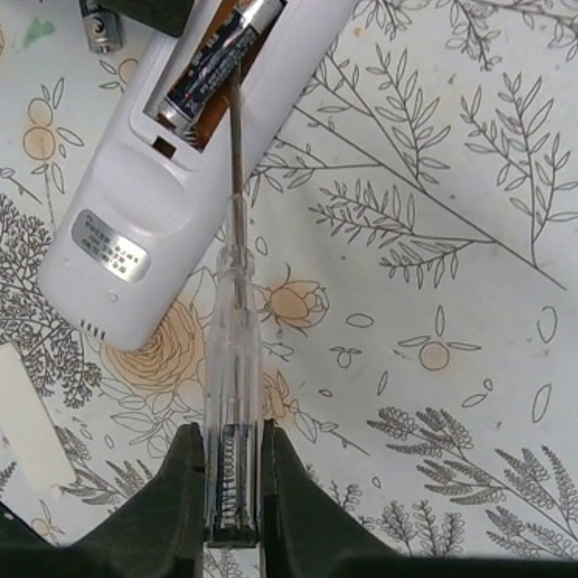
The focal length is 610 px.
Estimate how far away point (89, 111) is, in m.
0.20
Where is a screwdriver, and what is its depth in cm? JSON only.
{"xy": [235, 406], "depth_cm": 13.7}
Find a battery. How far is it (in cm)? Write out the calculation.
Pixel: (255, 13)
Edges: (203, 45), (234, 69)
Span in the image = √((234 - 203)² + (69 - 45)²) = 39 px
True span ≈ 1.1 cm
Distance = focal length · true span / span in the image = 610 · 1.1 / 39 = 17.2 cm
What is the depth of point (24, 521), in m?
0.27
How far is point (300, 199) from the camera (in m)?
0.19
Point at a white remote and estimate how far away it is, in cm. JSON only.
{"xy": [148, 207], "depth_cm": 18.3}
